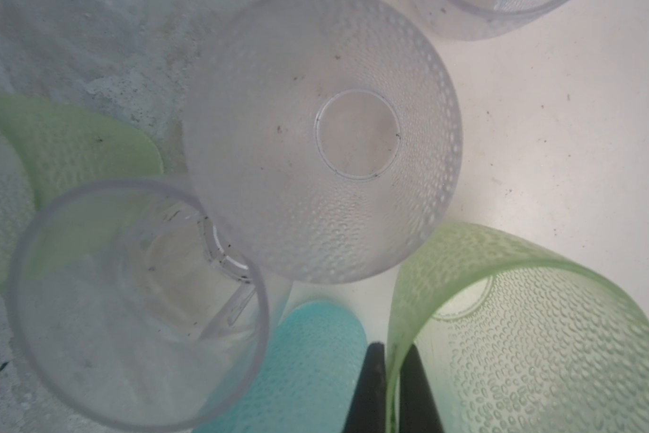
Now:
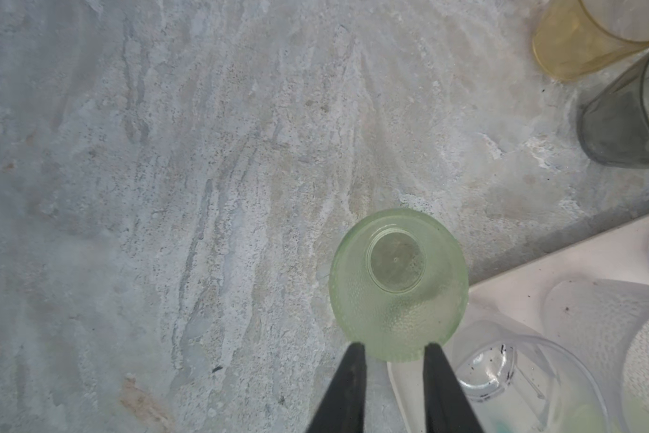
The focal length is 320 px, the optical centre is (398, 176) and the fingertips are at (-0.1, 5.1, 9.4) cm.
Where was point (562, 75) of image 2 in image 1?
out of view
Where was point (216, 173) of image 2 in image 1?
out of view
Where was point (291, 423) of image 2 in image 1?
[109, 378]
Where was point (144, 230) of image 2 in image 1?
out of view
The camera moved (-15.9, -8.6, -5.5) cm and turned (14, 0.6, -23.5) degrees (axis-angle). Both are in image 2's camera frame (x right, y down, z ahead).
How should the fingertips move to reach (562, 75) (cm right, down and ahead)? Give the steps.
Match in image 1: out of view, so can't triangulate
Estimated depth ≈ 25.1 cm
Right of the camera ≈ 13.0 cm
Down from the camera ≈ -7.4 cm
Offset = (right, down, depth) - fingertips = (13.0, -7.4, 25.1) - (-0.1, 5.1, 9.4) = (13.1, -12.5, 15.7) cm
Would the fingertips close on that exact spot? no
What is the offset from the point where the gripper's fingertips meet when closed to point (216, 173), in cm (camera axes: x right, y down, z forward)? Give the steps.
Match in image 1: out of view, so can't triangulate
Estimated depth ≈ 25.2 cm
Right of the camera = (x - centre x) * depth / focal length = (216 - 398) * 25.2 / 320 = -14.3 cm
Down from the camera = (y - centre y) * depth / focal length = (173 - 176) * 25.2 / 320 = -0.2 cm
Offset = (right, down, depth) - fingertips = (-14.3, -0.2, 25.2) - (-0.1, 5.1, 9.4) = (-14.2, -5.3, 15.8) cm
Would the fingertips close on that exact spot? no
